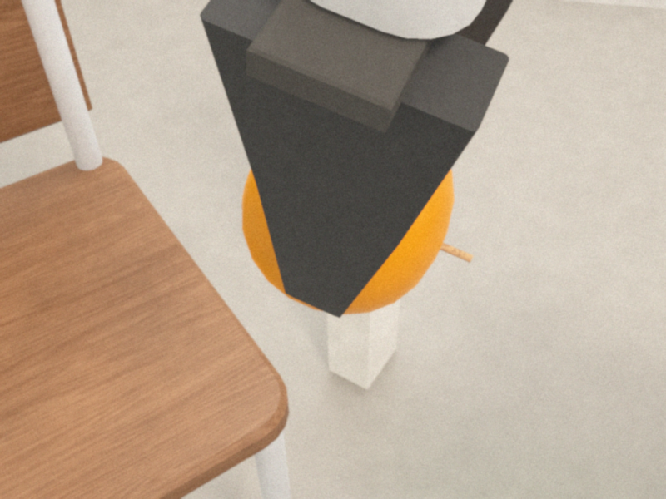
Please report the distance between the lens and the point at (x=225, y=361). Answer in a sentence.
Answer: I'd estimate 25.5 inches.
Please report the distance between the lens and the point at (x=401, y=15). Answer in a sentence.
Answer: I'd estimate 4.0 inches.
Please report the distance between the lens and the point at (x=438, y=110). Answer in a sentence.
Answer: I'd estimate 4.3 inches.
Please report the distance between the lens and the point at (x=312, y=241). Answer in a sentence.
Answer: I'd estimate 6.9 inches.
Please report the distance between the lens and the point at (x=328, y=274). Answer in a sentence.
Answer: I'd estimate 7.4 inches.
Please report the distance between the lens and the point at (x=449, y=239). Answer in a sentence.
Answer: I'd estimate 54.5 inches.
